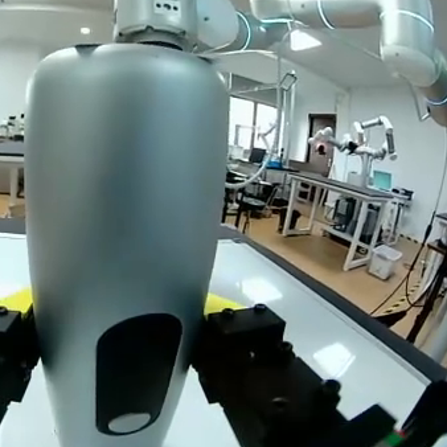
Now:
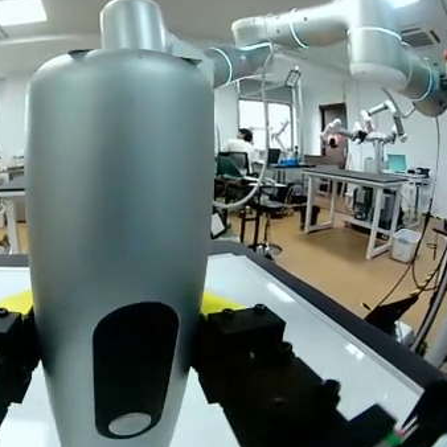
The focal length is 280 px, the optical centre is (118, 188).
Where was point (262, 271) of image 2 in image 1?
[266, 260]
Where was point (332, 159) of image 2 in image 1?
[316, 167]
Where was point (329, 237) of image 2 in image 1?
[307, 243]
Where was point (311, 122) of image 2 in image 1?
[299, 128]
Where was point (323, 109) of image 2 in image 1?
[312, 117]
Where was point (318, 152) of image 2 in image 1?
[302, 159]
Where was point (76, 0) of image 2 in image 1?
out of view
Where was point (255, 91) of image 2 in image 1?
[247, 90]
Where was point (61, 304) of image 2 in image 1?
on the gripper
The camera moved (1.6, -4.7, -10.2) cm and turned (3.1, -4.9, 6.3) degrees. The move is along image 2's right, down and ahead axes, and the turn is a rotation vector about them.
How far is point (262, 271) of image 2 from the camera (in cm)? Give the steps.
Match in image 1: (266, 260)
Lens distortion: too large to triangulate
Estimated depth ≈ 47.8 cm
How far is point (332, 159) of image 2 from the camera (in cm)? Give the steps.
Match in image 1: (316, 167)
Lens distortion: too large to triangulate
Estimated depth ≈ 468.1 cm
